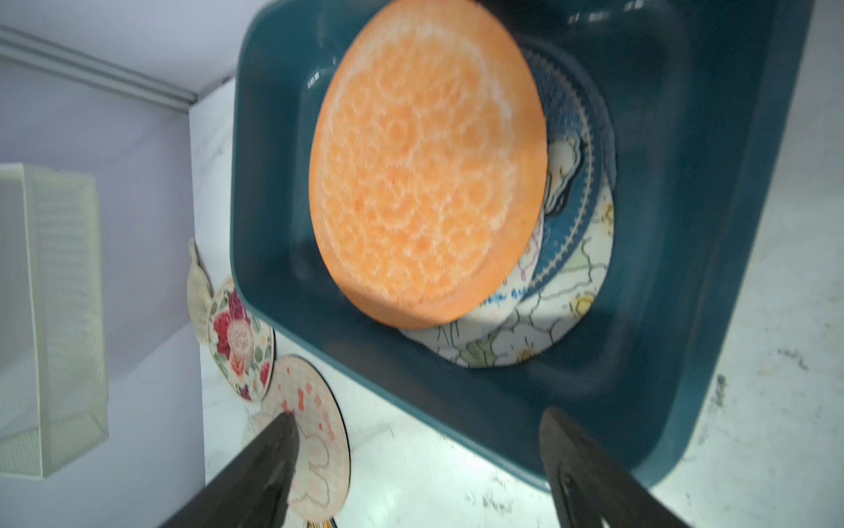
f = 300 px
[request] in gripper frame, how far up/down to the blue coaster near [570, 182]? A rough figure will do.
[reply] Move 0.05 meters up.
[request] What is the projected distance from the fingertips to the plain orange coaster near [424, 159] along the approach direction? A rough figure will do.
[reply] Looks like 0.15 meters.
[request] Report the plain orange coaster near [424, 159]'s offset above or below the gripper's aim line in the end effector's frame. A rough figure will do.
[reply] The gripper should go 0.05 meters up.
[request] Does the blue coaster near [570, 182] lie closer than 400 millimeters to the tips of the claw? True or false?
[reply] true
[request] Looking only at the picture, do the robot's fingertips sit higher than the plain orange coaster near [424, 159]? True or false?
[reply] False.
